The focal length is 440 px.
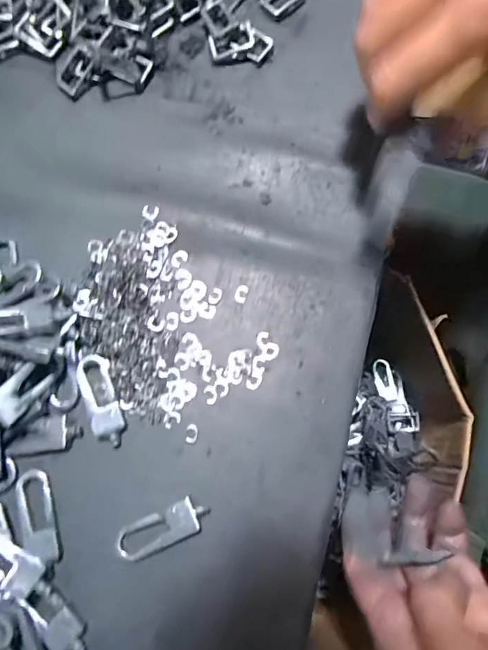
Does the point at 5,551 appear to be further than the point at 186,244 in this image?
No

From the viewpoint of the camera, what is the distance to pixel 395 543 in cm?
26.2

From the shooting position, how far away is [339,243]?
23.5 centimetres

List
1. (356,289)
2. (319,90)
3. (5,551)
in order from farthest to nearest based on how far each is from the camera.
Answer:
1. (319,90)
2. (356,289)
3. (5,551)

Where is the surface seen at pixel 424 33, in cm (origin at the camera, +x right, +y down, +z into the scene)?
(6.8, -11.0, 16.7)

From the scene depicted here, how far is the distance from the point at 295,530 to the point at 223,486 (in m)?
0.037

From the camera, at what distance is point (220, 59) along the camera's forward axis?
0.258 meters

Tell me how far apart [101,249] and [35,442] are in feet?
0.329

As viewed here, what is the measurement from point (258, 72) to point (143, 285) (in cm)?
14.6

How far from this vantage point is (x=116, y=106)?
25.5cm

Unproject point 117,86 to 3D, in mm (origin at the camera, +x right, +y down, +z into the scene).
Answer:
(-74, -140, 257)

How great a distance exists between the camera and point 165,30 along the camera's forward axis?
263 mm

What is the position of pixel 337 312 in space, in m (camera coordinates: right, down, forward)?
(0.048, -0.006, 0.227)

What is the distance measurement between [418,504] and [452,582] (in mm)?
48

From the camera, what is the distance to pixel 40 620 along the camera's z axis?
18.6 centimetres

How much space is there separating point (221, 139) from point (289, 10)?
0.313ft

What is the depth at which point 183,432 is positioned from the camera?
0.211 meters

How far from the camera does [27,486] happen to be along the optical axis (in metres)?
0.203

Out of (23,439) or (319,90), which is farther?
(319,90)

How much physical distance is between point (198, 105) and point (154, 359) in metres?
0.150

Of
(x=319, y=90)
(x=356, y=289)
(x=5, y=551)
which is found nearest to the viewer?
(x=5, y=551)

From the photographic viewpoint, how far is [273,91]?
25.7cm

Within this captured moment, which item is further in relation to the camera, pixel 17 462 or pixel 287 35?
pixel 287 35
